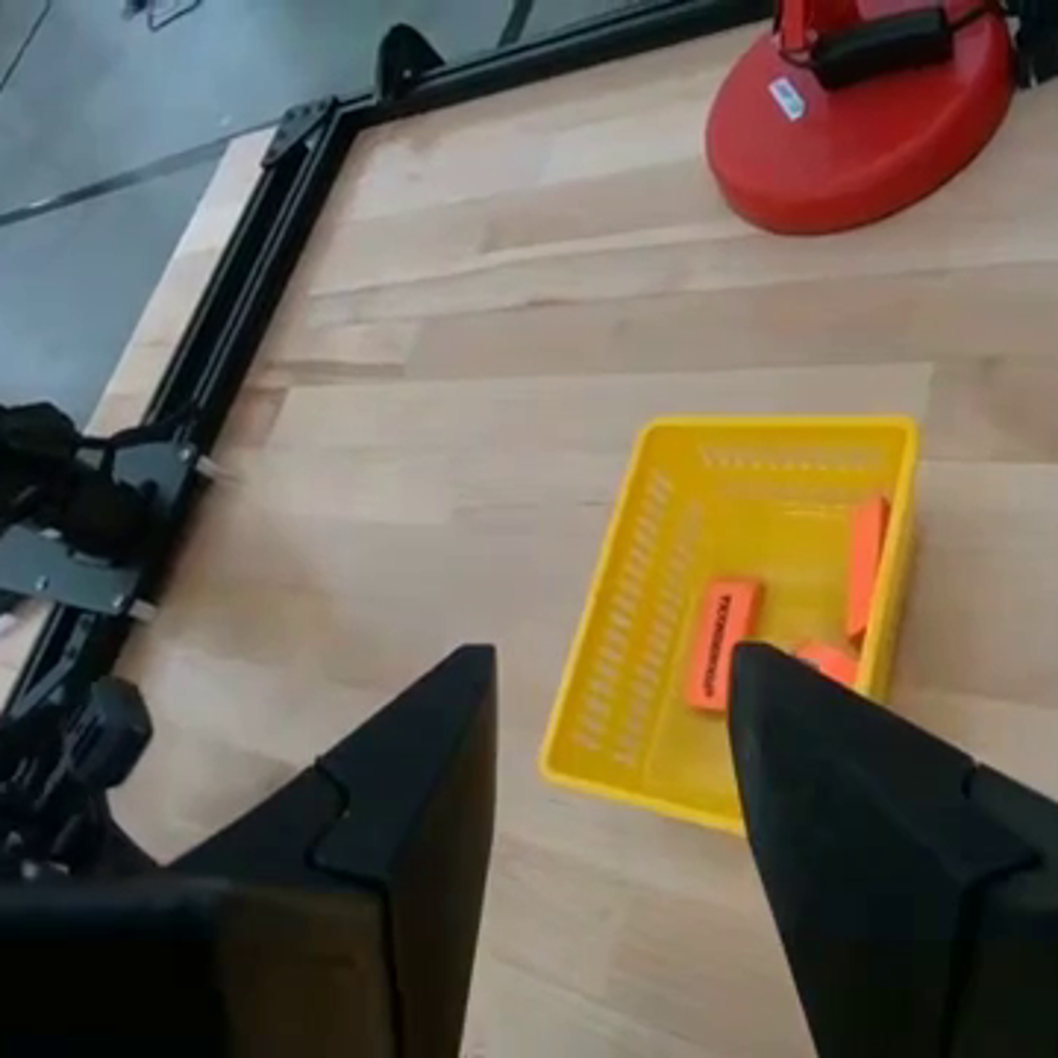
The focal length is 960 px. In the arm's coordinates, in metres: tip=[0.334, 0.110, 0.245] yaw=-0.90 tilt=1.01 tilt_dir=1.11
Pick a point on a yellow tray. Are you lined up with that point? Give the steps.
Yellow tray: pixel (774, 601)
Going straight down, the gripper lands at: (1033, 922)
Offset right in the image: about -0.070 m
Offset up in the image: about 0.128 m
Image right, in the arm's axes = (cos(yaw), sin(yaw)) = (cos(-0.90), sin(-0.90)) = (0.622, -0.783)
Image up, in the arm's axes = (-sin(yaw), cos(yaw)) = (0.783, 0.622)
Move = offset right * image right + offset up * image up = -0.070 * (0.622, -0.783) + 0.128 * (0.783, 0.622) = (0.057, 0.134) m
Goal = tip + move = (0.334, 0.110) + (0.057, 0.134) = (0.391, 0.244) m
Length of the move = sqrt(0.057^2 + 0.134^2) = 0.146 m
Lined up (within 0.02 m)? 0.146 >= 0.02, so no
